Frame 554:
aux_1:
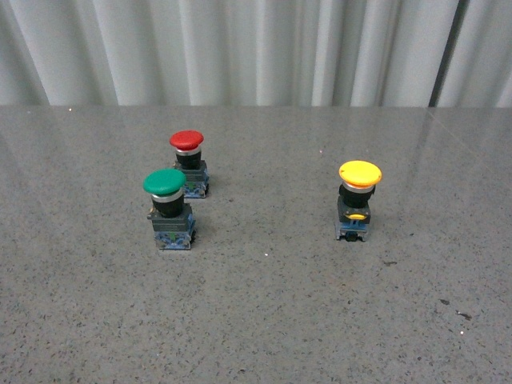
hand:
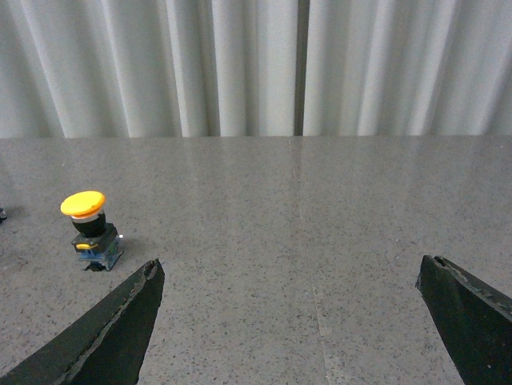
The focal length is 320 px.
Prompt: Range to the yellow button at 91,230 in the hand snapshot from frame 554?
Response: About 12.3 inches.

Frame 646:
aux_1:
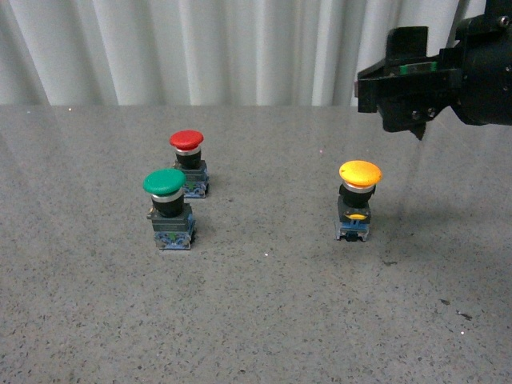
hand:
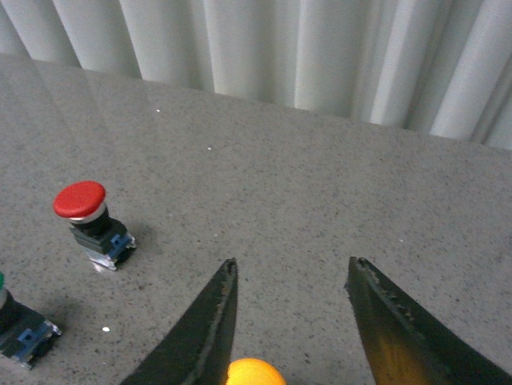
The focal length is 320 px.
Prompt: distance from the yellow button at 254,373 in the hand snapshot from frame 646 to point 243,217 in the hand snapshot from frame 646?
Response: Best guess: 7.5 inches.

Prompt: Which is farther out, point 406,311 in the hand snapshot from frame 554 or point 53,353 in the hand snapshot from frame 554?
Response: Point 406,311 in the hand snapshot from frame 554 sits farther back.

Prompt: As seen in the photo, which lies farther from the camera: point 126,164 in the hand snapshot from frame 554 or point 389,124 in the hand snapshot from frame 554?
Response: My answer is point 389,124 in the hand snapshot from frame 554.

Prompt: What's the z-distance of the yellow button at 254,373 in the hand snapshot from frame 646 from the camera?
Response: It's roughly 6.1 inches from the lens.

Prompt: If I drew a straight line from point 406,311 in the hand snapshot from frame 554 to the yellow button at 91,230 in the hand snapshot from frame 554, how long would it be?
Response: Just about 12.2 inches.

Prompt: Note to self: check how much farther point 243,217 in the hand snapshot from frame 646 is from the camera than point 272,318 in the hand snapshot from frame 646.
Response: My estimate is 3.2 inches.

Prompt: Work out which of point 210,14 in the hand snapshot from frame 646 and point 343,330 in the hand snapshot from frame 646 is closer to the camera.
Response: Point 343,330 in the hand snapshot from frame 646 is closer to the camera.

